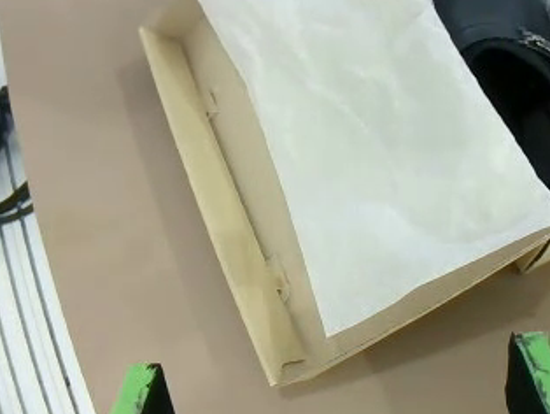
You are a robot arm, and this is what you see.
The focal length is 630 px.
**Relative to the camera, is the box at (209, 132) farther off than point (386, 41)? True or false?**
True

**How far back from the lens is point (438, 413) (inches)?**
About 17.1 in

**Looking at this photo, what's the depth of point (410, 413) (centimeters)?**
About 43.7 cm

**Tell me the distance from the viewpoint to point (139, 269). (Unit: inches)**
About 20.2 in

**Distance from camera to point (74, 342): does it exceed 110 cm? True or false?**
False

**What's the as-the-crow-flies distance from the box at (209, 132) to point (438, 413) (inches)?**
About 11.6 in

